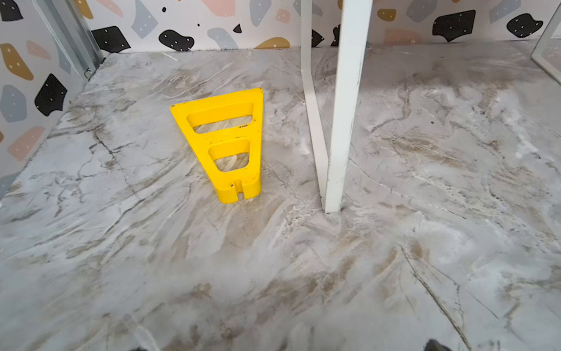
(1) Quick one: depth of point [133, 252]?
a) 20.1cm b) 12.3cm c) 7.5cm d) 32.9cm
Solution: a)
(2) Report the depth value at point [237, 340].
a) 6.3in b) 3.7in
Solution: a)
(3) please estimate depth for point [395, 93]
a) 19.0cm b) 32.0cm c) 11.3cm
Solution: b)
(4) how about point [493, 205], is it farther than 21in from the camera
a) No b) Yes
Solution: a)
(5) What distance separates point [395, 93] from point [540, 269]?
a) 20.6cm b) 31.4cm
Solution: a)
